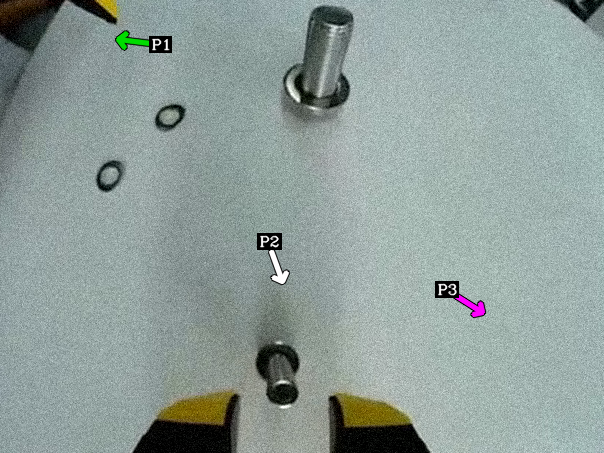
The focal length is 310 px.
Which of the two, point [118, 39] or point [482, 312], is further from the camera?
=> point [118, 39]
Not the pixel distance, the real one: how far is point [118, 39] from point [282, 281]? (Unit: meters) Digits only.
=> 0.221
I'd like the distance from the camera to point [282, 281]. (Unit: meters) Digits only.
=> 0.146
